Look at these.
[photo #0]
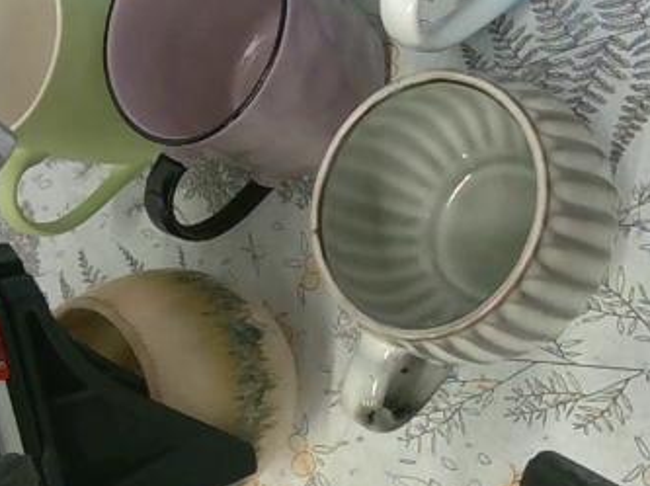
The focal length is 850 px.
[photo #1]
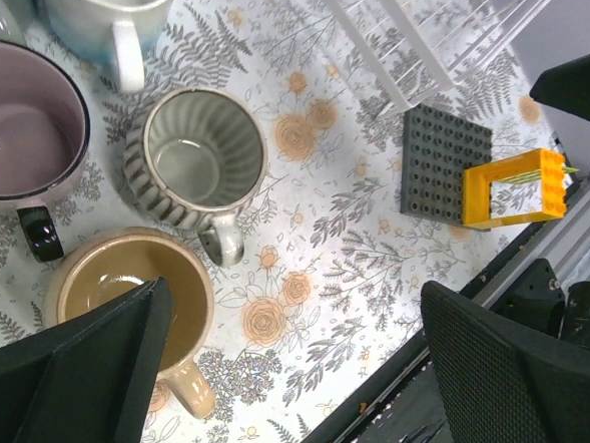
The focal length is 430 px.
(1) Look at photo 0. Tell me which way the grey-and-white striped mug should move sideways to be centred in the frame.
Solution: left
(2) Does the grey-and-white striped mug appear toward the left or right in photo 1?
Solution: left
